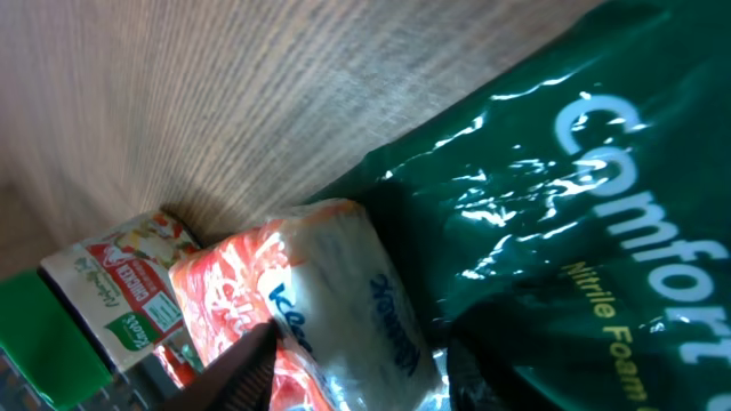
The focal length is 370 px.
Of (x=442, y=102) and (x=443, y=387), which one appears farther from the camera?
(x=443, y=387)

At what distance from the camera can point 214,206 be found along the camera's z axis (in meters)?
0.168

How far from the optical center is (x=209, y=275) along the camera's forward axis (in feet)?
0.368

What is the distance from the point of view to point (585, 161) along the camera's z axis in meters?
0.062

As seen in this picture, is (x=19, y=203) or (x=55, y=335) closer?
(x=55, y=335)

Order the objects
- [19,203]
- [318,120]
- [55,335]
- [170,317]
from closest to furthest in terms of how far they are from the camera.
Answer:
[318,120]
[55,335]
[170,317]
[19,203]

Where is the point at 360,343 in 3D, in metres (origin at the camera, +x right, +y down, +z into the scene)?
(0.000, 0.031, 0.084)

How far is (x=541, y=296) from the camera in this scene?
0.078 meters

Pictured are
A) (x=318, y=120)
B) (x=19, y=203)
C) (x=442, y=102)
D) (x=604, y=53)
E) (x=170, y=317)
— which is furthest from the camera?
(x=19, y=203)

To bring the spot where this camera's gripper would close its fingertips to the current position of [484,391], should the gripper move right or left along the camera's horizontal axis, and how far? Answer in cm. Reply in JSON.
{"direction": "right", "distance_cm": 2.3}

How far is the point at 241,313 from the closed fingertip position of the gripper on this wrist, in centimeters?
3.5

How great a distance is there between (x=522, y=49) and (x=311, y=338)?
0.070m

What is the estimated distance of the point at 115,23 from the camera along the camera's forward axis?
0.150 metres

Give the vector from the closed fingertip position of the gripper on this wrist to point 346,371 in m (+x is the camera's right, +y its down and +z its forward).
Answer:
(-0.003, 0.002, -0.012)

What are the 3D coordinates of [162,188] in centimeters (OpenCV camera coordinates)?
(-10.9, -0.8, 20.1)

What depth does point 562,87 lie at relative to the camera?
0.198 ft

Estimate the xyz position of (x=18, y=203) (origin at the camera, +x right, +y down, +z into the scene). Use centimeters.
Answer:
(-69.8, -0.1, 74.6)

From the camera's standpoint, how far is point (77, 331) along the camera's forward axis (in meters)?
0.157

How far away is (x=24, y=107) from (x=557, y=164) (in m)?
0.441

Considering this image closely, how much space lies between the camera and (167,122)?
0.160 m

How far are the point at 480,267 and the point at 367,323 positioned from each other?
29 mm

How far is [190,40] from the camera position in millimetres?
122

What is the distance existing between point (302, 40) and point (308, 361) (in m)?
0.077

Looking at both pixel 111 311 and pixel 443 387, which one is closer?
pixel 443 387

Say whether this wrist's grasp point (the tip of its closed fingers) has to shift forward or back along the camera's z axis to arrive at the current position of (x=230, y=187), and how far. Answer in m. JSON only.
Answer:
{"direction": "forward", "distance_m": 0.055}

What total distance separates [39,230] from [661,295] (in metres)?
0.977

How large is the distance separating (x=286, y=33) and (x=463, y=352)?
87mm
